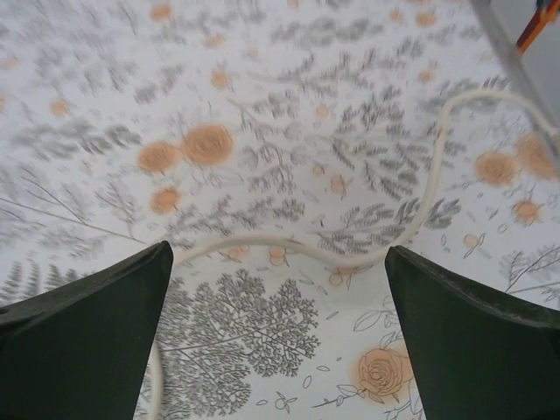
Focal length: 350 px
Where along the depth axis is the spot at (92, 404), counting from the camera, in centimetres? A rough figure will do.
Approx. 9 cm

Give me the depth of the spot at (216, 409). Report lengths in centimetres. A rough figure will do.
Approx. 20 cm

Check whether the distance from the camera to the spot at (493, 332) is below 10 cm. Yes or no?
Yes

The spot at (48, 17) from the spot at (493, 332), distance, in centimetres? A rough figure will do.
Approx. 44 cm

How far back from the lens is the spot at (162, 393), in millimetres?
Approx. 206 mm

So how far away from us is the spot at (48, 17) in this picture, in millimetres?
Approx. 334 mm

